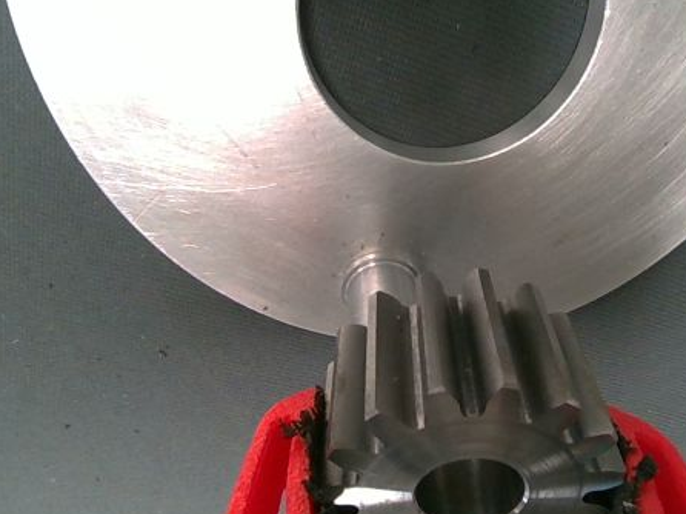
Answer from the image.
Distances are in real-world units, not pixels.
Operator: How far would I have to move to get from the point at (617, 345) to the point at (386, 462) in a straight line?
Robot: about 95mm
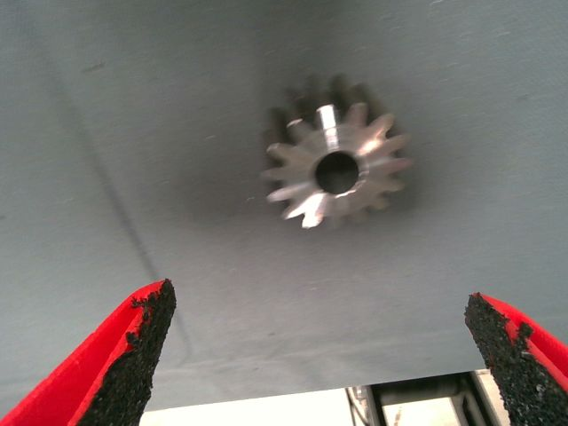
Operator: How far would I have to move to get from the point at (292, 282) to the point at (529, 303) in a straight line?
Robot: about 141mm
